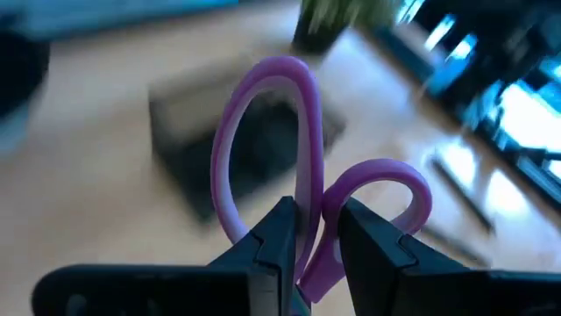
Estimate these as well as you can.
The image puts pixel (53, 76) at a depth of thirty-two centimetres.
The z-distance from the camera to pixel (134, 254) is twenty-six centimetres.
The camera is separated from pixel (133, 211) by twenty-eight centimetres.
The distance from the camera to pixel (19, 90) comes out to twenty-three centimetres.
Measured point to point, pixel (53, 76) and pixel (39, 248) are twenty centimetres apart.
Along the camera's viewing axis, pixel (168, 52) is forty-one centimetres out.
In camera coordinates, pixel (39, 248) has a depth of twenty-four centimetres.
